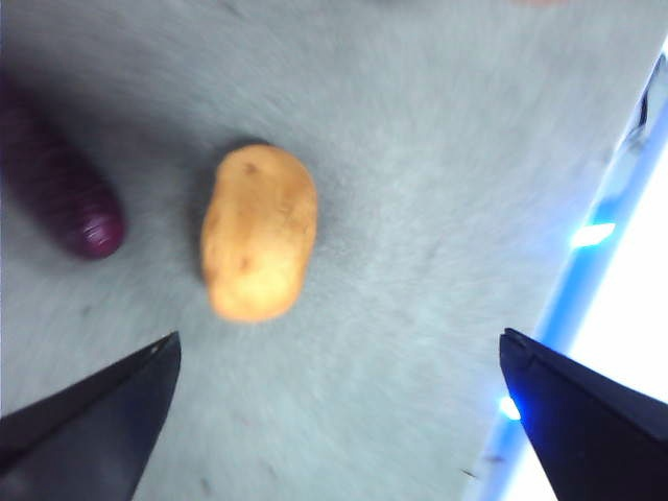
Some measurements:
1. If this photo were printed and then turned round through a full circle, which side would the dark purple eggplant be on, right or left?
left
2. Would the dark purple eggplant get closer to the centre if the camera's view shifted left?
yes
